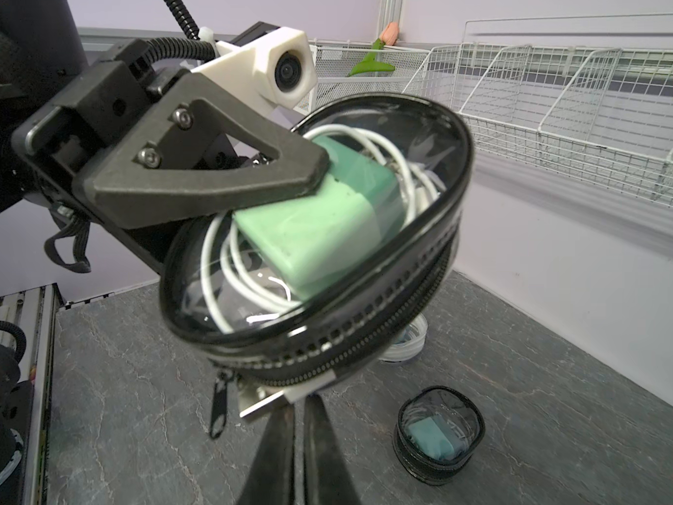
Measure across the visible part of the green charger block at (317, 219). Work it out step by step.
True span ≈ 4.4 cm
Endpoints: (268, 264), (379, 164)
Span in pixels = √((379 - 268)² + (264 - 164)²) = 149 px
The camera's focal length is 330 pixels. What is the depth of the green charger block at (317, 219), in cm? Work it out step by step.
Distance = focal length × true span / span in pixels = 330 × 4.4 / 149 = 9.7 cm
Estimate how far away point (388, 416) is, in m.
0.419
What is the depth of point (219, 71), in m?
0.157
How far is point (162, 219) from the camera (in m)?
0.111
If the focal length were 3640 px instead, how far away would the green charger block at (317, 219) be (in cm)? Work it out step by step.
Distance = focal length × true span / span in pixels = 3640 × 4.4 / 149 = 107.5 cm
